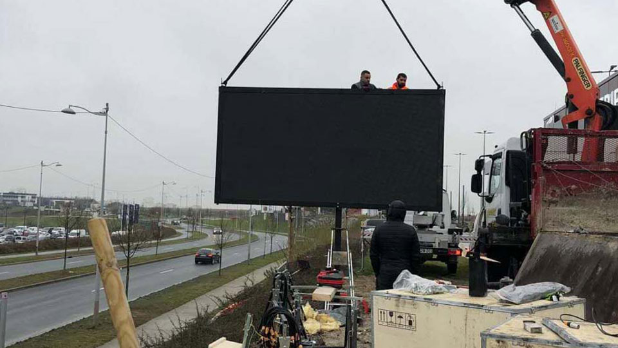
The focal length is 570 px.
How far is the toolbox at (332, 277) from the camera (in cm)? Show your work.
Edges: (316, 278), (344, 278)
Actual span ≈ 38.4 cm
Span in pixels = 344 − 316 = 28 px
Distance from the camera = focal length × actual span / span in pixels = 570 × 38.4 / 28 = 781.7 cm
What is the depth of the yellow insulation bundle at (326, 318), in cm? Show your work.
Edges: (315, 317), (337, 321)
Actual span ≈ 32.5 cm
Span in pixels = √((337 − 315)² + (321 − 317)²) = 22 px
Distance from the camera = focal length × actual span / span in pixels = 570 × 32.5 / 22 = 842.0 cm
